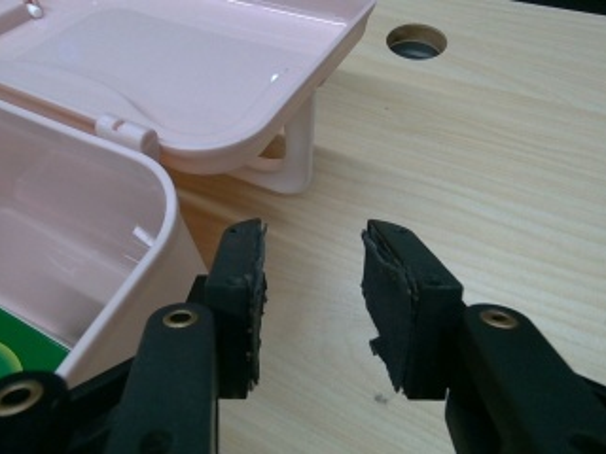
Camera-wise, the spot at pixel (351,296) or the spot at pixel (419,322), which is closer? The spot at pixel (419,322)
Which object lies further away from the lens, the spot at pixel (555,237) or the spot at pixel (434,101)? The spot at pixel (434,101)
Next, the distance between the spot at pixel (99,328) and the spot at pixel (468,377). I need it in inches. 3.2 in
